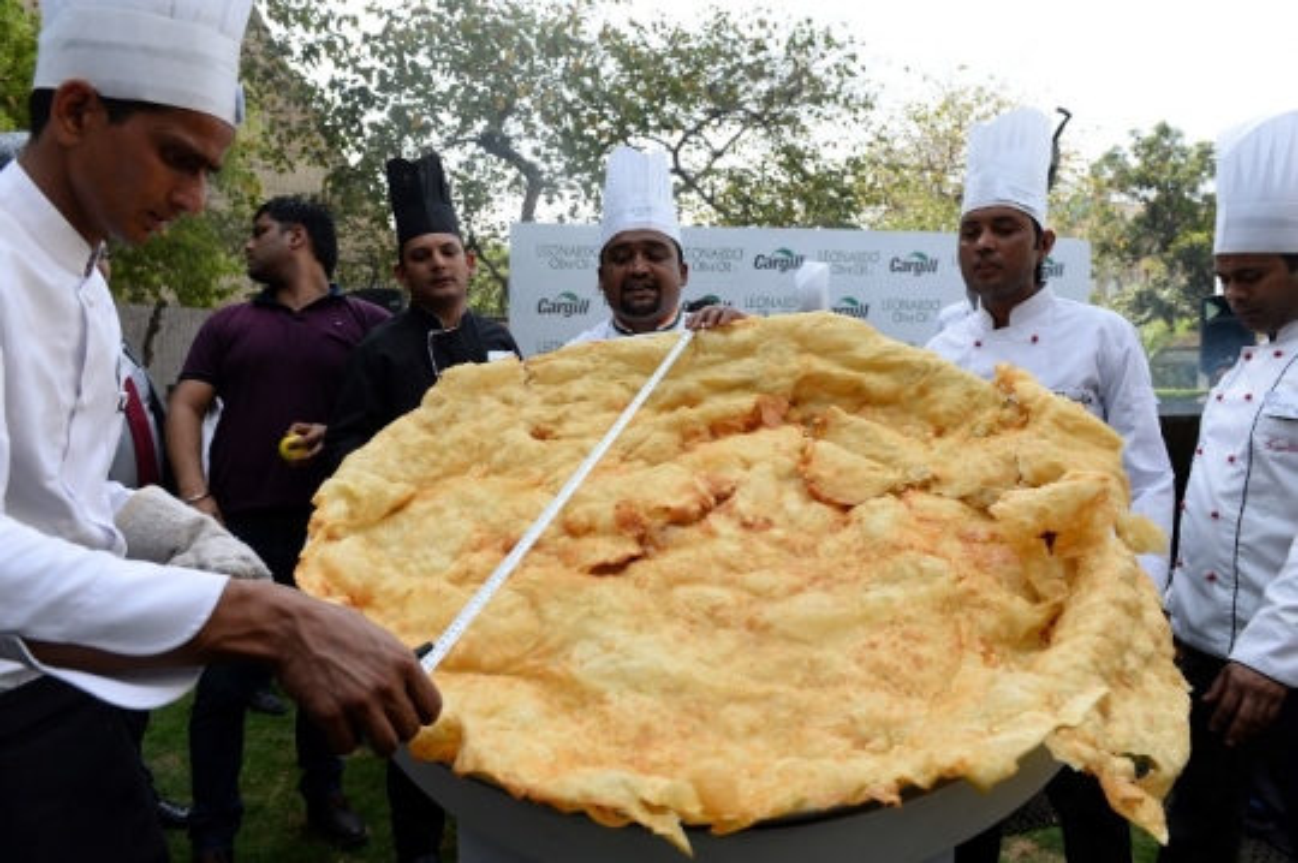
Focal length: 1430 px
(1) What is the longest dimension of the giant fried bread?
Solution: 114 centimeters
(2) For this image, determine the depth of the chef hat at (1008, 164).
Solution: 300 centimeters
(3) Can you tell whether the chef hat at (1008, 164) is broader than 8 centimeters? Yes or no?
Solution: yes
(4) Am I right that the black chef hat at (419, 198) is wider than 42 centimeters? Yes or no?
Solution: no
